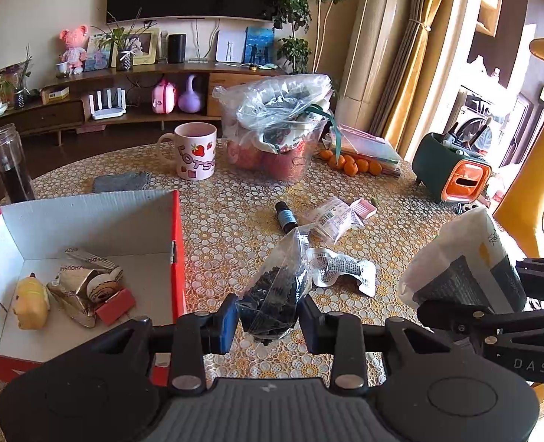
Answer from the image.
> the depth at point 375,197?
58.6 centimeters
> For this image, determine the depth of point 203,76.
156.7 centimeters
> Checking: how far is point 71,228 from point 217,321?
32.4 centimeters
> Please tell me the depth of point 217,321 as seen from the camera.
10.0 centimeters
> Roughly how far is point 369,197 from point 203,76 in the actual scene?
146.3 centimeters
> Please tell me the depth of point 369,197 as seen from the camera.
58.3 centimeters
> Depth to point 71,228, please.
30.4 centimeters
